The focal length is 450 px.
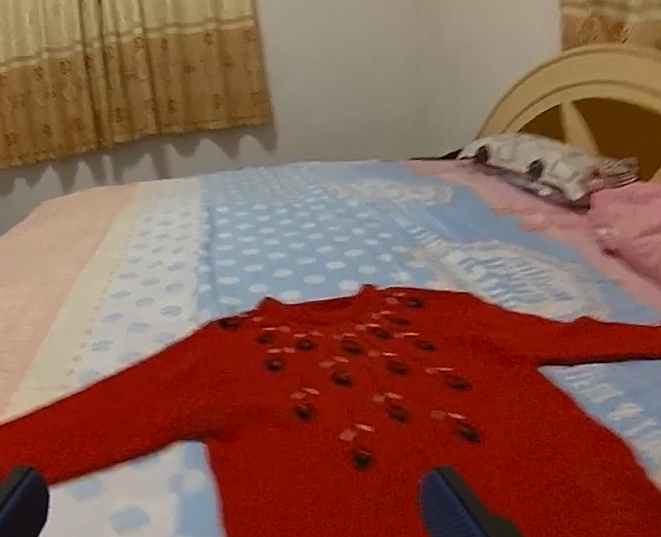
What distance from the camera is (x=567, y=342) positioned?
0.467 metres

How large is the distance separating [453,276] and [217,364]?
381 mm

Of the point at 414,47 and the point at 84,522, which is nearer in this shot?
the point at 84,522

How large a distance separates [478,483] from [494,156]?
47.63 inches

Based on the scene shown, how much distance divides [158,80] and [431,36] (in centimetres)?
133.4

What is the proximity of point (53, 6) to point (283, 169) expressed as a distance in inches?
56.22

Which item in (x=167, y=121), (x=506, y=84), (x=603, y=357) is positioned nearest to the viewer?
(x=603, y=357)

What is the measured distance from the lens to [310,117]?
2.081 meters

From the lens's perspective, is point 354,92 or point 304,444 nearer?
point 304,444

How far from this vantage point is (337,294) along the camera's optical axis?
23.54 inches

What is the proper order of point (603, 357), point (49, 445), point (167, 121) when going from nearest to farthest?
point (49, 445) < point (603, 357) < point (167, 121)

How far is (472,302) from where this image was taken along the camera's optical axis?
0.565 metres

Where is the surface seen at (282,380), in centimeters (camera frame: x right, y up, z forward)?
(-4.4, -10.5, 41.1)

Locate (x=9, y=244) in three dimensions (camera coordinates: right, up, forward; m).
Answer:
(-0.720, 0.082, 0.836)

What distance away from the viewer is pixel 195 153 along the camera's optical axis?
6.593 feet

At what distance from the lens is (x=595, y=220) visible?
2.632 feet

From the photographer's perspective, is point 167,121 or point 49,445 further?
point 167,121

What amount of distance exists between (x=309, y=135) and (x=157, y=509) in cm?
202.0

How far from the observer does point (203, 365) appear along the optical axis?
0.431 meters

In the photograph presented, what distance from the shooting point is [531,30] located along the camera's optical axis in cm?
136.0

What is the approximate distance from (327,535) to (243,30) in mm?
2042

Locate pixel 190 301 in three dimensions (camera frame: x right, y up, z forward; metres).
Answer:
(-0.183, -0.042, 0.566)

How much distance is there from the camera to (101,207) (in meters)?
1.061
